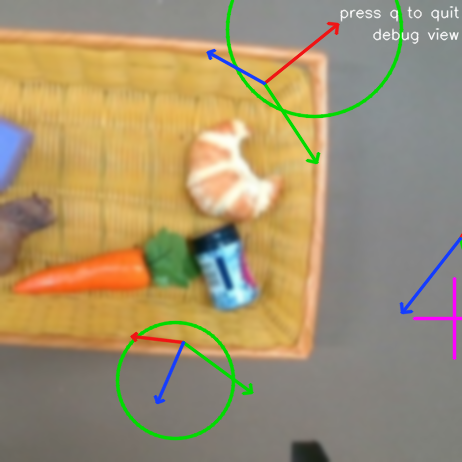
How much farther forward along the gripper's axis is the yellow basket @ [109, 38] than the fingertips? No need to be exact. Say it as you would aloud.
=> thirty-five centimetres
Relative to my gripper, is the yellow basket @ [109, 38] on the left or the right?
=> left
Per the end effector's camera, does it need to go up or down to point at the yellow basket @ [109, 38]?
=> up
